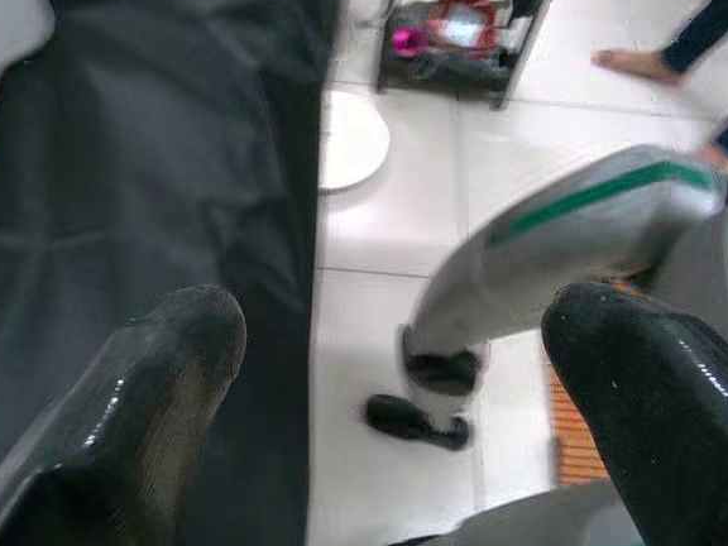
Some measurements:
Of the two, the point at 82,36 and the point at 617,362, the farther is the point at 82,36.
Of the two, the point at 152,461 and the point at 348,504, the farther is the point at 348,504.
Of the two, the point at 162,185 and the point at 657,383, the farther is the point at 162,185.
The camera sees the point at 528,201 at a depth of 0.365m.
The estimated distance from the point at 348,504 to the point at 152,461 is 0.852m.
